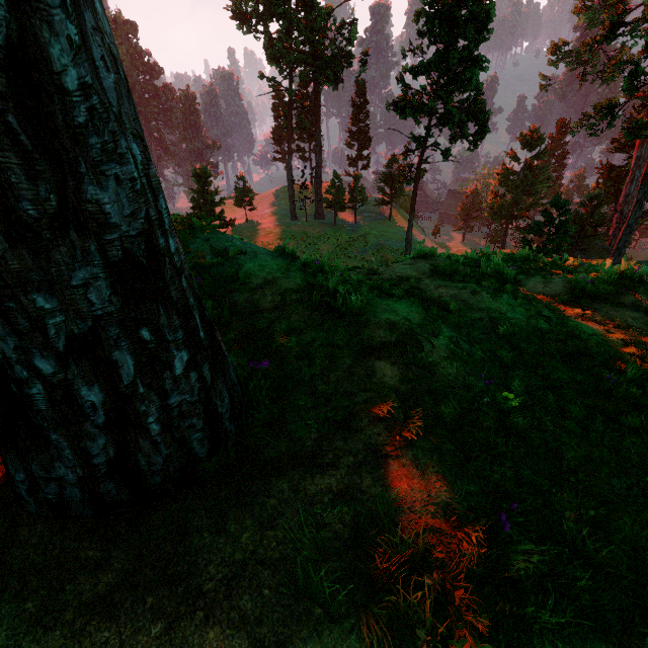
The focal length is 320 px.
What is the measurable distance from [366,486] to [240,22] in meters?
44.5

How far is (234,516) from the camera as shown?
208cm

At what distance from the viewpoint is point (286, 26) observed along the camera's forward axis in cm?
3198

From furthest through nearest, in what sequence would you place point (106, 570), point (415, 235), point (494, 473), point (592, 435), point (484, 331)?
1. point (415, 235)
2. point (484, 331)
3. point (592, 435)
4. point (494, 473)
5. point (106, 570)

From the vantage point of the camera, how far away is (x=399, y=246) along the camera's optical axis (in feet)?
126

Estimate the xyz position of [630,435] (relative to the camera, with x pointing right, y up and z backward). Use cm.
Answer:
(282, -103, -299)

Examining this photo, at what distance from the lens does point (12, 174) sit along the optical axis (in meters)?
1.21

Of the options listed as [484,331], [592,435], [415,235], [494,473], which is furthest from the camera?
[415,235]

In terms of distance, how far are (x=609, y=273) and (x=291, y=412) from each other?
627 centimetres

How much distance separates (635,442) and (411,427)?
87.0 inches

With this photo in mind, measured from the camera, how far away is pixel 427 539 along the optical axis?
81.0 inches

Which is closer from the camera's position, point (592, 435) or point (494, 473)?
point (494, 473)

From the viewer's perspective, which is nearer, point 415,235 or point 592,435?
point 592,435

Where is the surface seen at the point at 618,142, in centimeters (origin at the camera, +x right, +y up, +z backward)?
(3614, 2233, -3981)

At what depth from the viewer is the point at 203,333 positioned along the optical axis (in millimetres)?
2135

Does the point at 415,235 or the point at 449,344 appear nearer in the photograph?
the point at 449,344

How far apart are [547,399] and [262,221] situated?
45.2 metres

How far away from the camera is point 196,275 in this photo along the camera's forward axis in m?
4.59

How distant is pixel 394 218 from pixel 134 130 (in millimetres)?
52005

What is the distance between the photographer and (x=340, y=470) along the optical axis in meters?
2.32

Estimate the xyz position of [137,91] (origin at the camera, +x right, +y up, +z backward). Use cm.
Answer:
(-4288, 5334, -7438)

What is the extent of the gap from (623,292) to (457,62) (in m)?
23.8

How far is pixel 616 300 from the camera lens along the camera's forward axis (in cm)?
562
